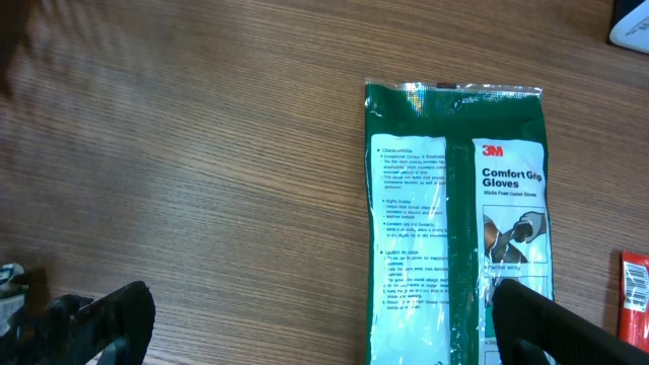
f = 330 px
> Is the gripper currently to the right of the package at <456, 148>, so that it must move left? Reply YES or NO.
NO
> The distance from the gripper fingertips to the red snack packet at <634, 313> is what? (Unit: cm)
26.2 centimetres
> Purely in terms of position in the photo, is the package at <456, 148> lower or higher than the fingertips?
higher
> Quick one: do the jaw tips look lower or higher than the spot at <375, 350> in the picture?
higher
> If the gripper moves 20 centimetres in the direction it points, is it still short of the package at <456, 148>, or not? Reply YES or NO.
NO
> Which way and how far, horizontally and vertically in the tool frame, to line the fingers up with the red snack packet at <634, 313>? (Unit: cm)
right 21.8 centimetres, then down 11.1 centimetres
